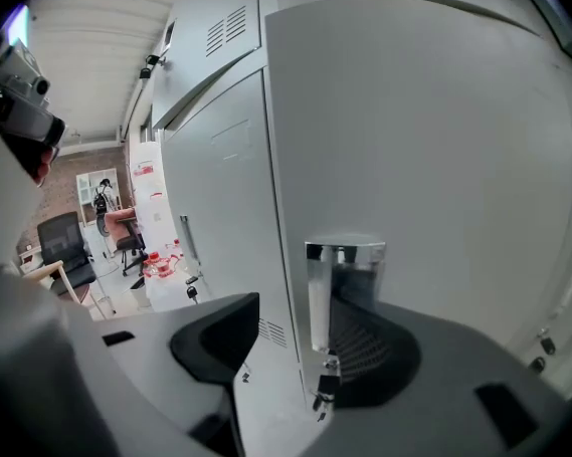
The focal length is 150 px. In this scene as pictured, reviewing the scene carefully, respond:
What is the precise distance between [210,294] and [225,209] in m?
0.235

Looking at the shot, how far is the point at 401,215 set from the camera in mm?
96

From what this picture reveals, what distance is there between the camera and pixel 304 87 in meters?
0.095

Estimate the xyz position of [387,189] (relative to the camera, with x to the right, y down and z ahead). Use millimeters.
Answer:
(73, -28, 95)

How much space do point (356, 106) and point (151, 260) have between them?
3.791 feet

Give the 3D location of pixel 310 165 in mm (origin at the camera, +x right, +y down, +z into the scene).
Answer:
(20, -52, 118)

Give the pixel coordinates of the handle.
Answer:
(343, 291)

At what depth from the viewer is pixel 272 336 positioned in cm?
24.3

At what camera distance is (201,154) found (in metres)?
0.182

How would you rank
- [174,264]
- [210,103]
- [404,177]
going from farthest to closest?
[174,264] → [210,103] → [404,177]

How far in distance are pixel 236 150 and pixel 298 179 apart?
0.263 ft

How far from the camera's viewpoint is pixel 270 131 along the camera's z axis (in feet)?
0.404

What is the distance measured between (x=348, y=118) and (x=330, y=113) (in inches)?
0.57

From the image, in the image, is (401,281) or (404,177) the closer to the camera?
(404,177)

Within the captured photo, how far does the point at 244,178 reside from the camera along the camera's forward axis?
0.513ft

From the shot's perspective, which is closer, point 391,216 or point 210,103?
point 391,216

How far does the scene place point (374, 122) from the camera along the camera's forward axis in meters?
0.083

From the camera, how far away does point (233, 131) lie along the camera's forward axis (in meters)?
0.143
